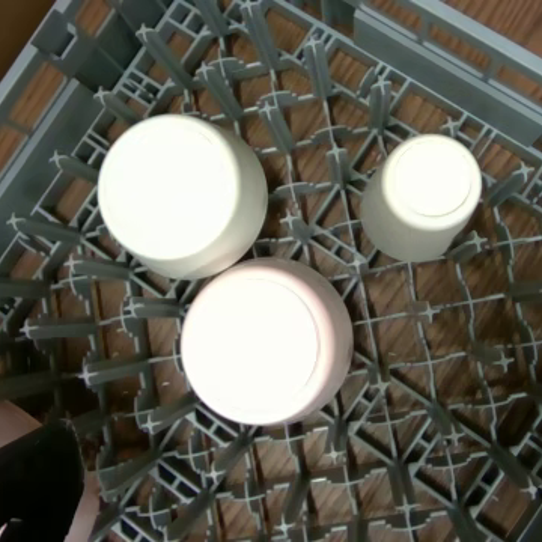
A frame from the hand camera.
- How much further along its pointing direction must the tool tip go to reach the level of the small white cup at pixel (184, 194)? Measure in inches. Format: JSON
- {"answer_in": 9.3}
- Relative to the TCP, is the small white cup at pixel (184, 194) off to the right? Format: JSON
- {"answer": false}
